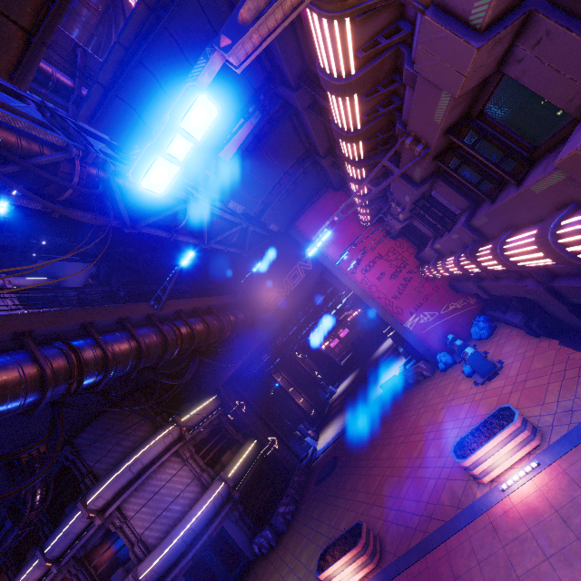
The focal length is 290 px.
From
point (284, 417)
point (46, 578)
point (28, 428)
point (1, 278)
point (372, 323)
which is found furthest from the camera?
point (372, 323)

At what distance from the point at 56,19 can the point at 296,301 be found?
18.7 meters

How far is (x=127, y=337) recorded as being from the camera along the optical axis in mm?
11445

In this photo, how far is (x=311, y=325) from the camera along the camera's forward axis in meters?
26.4

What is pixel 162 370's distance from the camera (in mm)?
14133

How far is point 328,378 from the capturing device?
138ft

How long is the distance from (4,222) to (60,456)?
535 inches

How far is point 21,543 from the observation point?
63.1ft

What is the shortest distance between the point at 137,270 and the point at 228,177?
18.9 m

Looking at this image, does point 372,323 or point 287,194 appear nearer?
point 287,194

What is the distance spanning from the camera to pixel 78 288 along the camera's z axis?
11.4m

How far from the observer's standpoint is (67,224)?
14703 mm

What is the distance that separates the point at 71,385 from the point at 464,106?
477 inches

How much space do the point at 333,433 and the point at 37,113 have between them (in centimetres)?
2533

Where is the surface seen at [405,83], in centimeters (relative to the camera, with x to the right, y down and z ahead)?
(202, -362, 510)

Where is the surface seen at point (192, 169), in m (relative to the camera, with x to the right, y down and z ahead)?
(-3.14, -3.86, 9.25)

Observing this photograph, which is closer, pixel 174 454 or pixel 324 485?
pixel 324 485

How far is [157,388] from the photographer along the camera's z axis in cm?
1258

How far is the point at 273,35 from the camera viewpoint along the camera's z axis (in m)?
1.78

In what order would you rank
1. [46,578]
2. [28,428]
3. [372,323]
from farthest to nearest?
[372,323] → [46,578] → [28,428]

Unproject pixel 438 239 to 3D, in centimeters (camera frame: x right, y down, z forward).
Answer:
(593, -205, 1160)

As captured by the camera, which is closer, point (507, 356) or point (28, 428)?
point (507, 356)

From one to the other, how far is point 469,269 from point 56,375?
12.8 m
